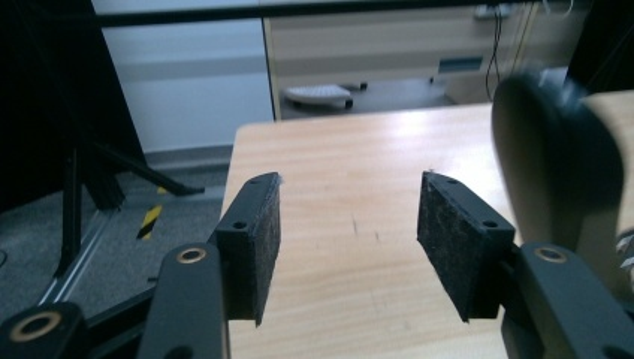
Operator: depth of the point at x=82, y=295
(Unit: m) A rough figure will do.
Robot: Approximately 1.00 meters.
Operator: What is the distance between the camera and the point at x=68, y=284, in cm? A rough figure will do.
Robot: Estimated at 103 centimeters.
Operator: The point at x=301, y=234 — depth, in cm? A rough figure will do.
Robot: Maybe 35 centimeters.
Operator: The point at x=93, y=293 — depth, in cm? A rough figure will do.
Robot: Roughly 101 centimeters.
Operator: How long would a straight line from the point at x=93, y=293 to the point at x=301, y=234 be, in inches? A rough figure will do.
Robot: Just about 39 inches.
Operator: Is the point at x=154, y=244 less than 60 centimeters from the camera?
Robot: No.
